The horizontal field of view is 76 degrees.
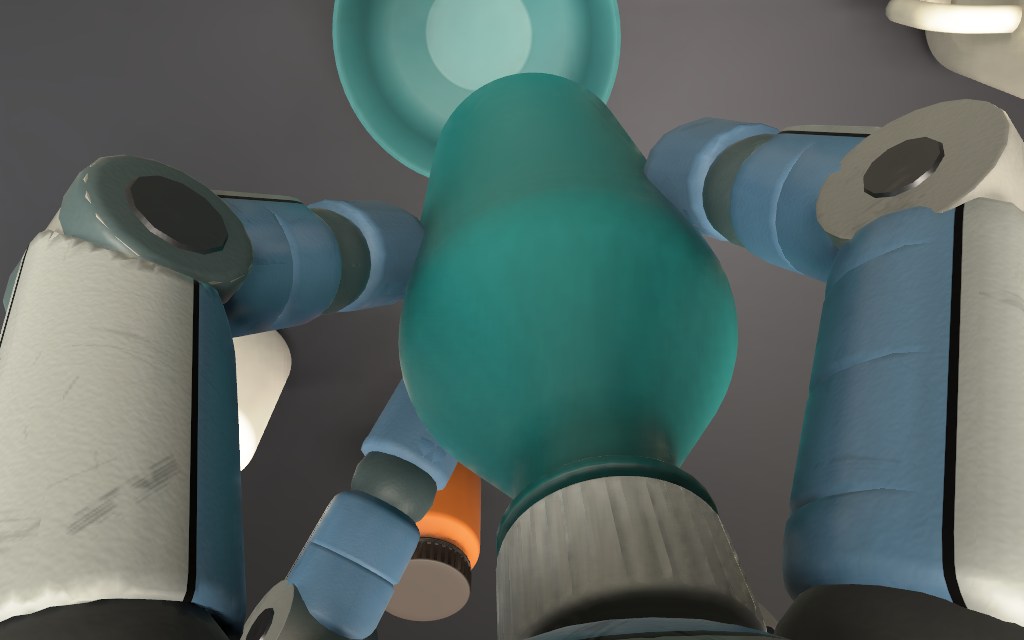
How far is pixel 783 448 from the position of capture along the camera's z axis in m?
0.501

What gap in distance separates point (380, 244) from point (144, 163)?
0.044 metres

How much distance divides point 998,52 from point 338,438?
44.3 centimetres

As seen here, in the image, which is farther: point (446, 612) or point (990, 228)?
point (446, 612)

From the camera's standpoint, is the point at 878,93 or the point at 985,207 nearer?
the point at 985,207

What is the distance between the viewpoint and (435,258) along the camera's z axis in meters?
0.116

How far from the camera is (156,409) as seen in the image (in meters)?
0.060

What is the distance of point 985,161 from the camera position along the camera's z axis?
6.7cm

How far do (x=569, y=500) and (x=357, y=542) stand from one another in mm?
72

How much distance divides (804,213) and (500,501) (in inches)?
18.34

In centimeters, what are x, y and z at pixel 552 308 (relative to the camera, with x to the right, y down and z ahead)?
(0.6, -0.2, 10.1)

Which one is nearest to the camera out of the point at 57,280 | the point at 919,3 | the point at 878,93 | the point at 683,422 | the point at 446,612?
the point at 57,280

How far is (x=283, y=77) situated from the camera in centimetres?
35.1

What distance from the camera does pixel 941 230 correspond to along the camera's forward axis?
65 mm

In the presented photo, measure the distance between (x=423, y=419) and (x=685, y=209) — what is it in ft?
0.204

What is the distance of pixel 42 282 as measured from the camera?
0.068 meters

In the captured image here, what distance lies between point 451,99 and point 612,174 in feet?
0.818

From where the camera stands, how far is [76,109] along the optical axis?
357 millimetres

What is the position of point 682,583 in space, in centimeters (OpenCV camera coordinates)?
(1.7, 2.6, 6.6)

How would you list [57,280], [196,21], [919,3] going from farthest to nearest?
1. [196,21]
2. [919,3]
3. [57,280]

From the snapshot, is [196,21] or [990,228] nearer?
[990,228]

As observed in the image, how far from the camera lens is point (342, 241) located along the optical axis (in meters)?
0.112

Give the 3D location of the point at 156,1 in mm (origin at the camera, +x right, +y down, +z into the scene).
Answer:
(-178, -160, 331)
